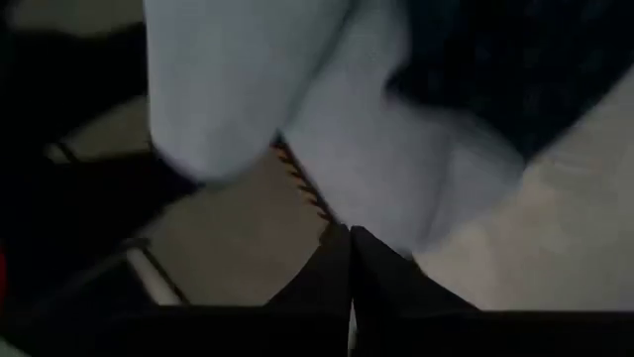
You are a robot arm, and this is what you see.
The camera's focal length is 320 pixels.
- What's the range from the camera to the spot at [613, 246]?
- 121 millimetres.
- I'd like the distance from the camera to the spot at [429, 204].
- 142 millimetres.
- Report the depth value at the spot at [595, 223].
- 120 millimetres.
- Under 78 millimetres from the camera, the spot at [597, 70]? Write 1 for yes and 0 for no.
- 0
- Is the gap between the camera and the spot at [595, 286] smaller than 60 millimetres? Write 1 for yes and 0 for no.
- 0
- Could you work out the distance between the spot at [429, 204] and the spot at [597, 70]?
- 73 millimetres.
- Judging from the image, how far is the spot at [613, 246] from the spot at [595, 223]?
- 11 millimetres.
